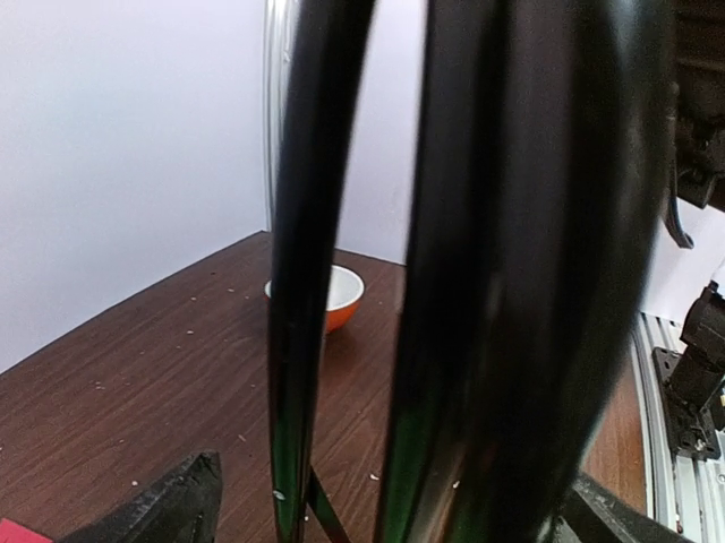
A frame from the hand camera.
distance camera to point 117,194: 45.2 cm
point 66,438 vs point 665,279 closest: point 66,438
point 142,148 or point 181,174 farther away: point 181,174
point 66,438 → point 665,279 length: 83.0 cm
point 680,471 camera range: 26.2 cm
